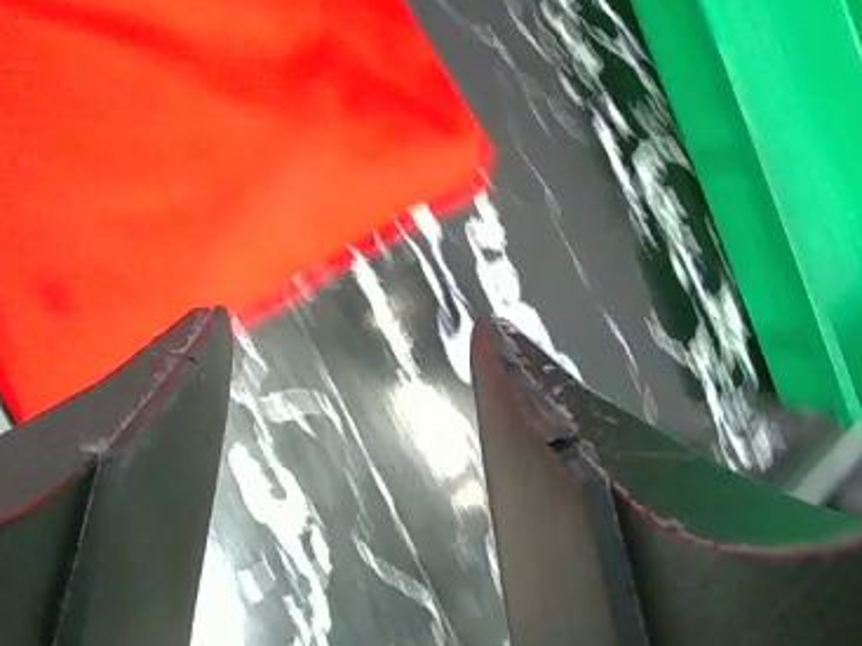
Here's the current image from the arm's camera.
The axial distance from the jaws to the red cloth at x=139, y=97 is 20.8 centimetres.
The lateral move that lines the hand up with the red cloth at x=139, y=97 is 9.4 centimetres to the left.
